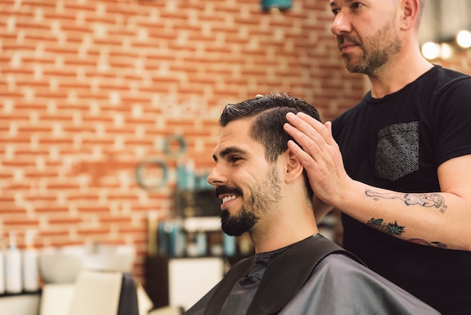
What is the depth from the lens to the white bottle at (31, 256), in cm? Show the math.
Edges: (29, 229), (31, 291)
True span across the view ~ 37.4 cm
Span in the image = sqrt((31 - 29)**2 + (291 - 229)**2) = 62 px
Focal length ~ 610 px
Distance from the camera = focal length * true span / span in the image = 610 * 37.4 / 62 = 368.0 cm
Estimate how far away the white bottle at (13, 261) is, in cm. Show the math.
Edges: (12, 231), (14, 293)
True span across the view ~ 36.4 cm
Span in the image = sqrt((14 - 12)**2 + (293 - 231)**2) = 62 px
Distance from the camera = focal length * true span / span in the image = 610 * 36.4 / 62 = 358.1 cm
